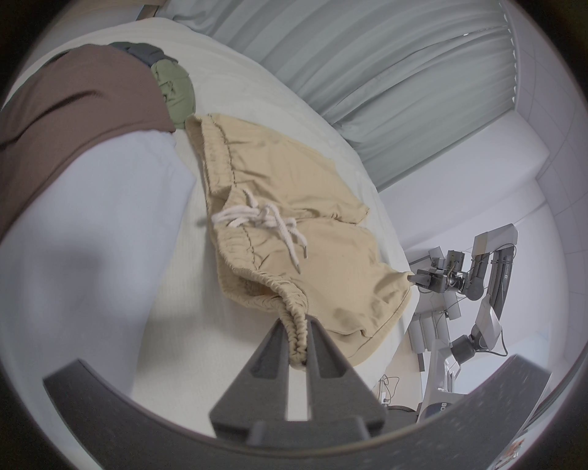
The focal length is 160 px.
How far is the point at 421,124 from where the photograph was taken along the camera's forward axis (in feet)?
3.58

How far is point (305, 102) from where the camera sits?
3.031 ft

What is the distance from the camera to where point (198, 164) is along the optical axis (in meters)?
0.16

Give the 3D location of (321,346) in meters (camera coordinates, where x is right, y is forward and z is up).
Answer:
(0.012, 0.062, -0.050)

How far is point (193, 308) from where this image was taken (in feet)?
0.34

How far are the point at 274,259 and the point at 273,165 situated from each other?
13.0cm

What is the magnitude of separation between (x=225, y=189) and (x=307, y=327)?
0.14 m

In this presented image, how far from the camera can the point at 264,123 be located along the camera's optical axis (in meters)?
0.30

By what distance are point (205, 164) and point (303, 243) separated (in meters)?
0.15

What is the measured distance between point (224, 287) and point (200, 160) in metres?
0.15

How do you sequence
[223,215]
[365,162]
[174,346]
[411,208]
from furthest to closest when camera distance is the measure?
[411,208]
[365,162]
[223,215]
[174,346]

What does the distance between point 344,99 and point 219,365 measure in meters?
1.49

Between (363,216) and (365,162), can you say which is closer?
(363,216)

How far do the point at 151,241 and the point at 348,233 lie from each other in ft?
1.04

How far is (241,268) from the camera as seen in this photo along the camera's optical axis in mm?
113

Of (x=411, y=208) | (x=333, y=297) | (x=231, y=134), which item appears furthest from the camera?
(x=411, y=208)

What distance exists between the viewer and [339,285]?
9.33 inches

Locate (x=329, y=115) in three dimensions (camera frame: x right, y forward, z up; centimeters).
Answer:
(29.0, 108.0, 97.6)

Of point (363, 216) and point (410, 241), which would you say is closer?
point (363, 216)

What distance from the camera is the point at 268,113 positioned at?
34.7cm

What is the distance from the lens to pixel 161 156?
10.3 cm

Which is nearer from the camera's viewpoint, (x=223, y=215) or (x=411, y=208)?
(x=223, y=215)

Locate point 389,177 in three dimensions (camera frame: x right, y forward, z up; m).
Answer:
(1.242, 1.813, 0.757)
